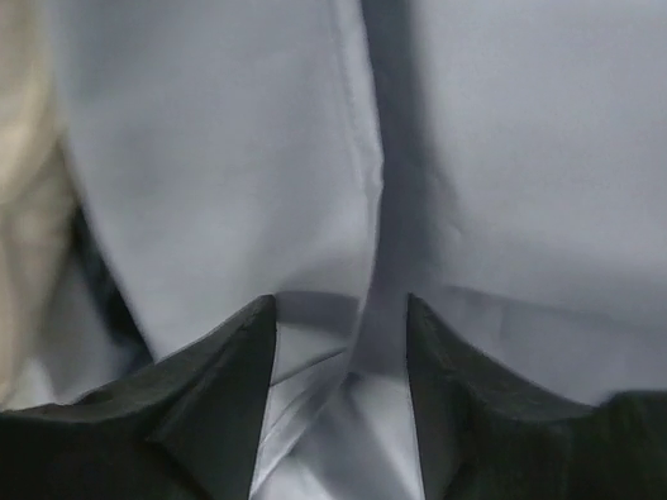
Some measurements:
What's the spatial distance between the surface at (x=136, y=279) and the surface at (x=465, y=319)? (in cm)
10.7cm.

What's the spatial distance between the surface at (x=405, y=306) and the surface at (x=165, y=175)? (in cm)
8.5cm.

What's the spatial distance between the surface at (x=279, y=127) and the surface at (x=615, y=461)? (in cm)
12.0cm.

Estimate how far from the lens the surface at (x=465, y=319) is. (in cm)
15.6cm.

